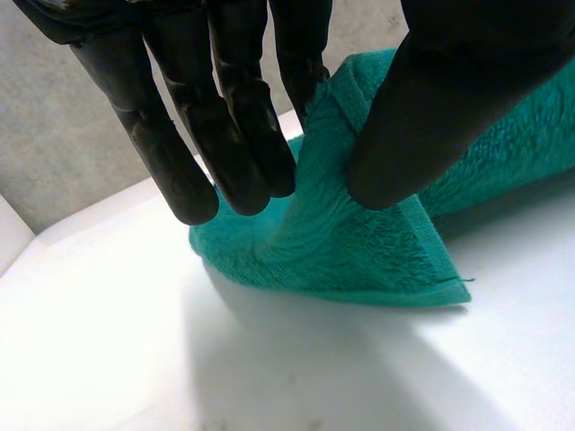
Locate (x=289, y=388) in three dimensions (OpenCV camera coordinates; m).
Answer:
(0.001, 0.075, 0.155)

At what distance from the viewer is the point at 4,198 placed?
1.917 ft

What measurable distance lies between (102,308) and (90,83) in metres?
0.447

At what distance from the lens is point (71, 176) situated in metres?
0.610

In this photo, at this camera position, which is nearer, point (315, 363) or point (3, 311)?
point (315, 363)

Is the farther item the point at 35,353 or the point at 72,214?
the point at 72,214

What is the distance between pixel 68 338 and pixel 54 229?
1.334 feet

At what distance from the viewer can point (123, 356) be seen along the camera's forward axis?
21.6 centimetres

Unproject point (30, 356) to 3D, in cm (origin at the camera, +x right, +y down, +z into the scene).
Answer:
(-19.5, 10.5, 26.4)

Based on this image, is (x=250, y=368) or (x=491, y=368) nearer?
(x=491, y=368)

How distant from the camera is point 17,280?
431 mm

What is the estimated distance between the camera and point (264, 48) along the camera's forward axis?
2.076ft

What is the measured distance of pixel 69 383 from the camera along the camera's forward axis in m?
0.216

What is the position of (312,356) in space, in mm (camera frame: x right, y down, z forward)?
(11, 65, 165)

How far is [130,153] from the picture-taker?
62.6cm

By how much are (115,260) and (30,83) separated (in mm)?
391

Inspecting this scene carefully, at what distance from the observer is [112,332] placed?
0.245 metres

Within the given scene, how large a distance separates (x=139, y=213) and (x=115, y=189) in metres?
0.208

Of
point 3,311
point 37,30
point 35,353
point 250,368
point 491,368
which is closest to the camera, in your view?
point 491,368

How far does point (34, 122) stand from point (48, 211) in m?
0.153

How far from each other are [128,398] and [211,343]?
49 mm

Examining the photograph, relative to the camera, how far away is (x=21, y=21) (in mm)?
518

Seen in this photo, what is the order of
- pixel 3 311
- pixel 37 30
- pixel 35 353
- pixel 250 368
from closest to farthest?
pixel 250 368 → pixel 35 353 → pixel 3 311 → pixel 37 30
